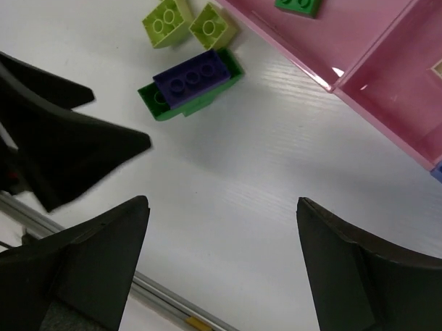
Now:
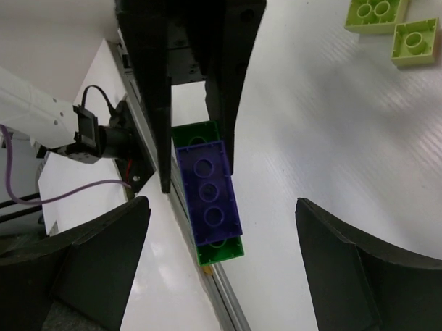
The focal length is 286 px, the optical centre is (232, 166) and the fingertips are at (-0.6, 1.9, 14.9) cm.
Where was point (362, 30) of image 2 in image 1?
[168, 41]
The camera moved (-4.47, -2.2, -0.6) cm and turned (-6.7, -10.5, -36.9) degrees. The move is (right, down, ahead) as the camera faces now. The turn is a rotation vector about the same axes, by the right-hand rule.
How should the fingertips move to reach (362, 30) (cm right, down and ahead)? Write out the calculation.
Match in image 1: (168, 41)
Lens distortion: small
Without the rotation = (168, 41) rotated by (6.7, 10.5, 36.9) degrees = (319, 3)
Parallax in x = 319 - 362 = -43 px
Pixels from centre = 319 - 232 = 87 px
Depth = (focal length * move right - pixels from centre * move ahead) / parallax = (286 * (-4.47) - 87 * (-0.6)) / (-43) = (-1278.42 - (-52.2)) / (-43) = -1226.22 / (-43) = 28.5 cm
Right of the camera: about 13.2 cm
Down from the camera: about -13.9 cm
From the fingertips = (right, down, depth) - fingertips = (13.2, -13.9, 28.5) - (-0.6, 1.9, 14.9) = (13.8, -15.8, 13.6) cm
Would the fingertips close on that exact spot? no
